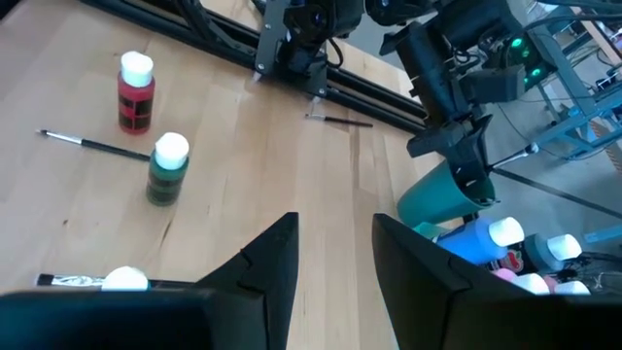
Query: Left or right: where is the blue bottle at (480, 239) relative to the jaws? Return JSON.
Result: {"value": "right"}
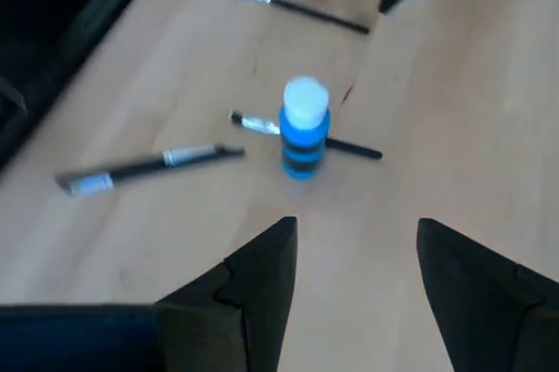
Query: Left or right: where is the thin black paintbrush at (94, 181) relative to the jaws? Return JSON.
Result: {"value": "left"}
